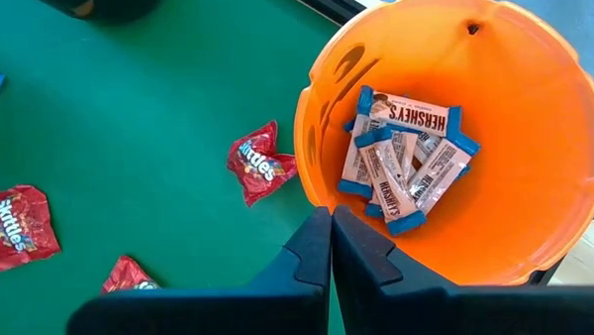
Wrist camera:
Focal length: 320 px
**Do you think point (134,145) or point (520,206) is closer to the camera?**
Point (520,206).

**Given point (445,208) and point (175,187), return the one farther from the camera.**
Point (175,187).

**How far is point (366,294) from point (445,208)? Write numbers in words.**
Ten inches.

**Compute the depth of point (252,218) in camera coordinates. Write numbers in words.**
Thirteen inches.

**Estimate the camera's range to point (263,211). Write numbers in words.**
Thirteen inches.

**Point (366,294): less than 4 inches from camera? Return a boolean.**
True

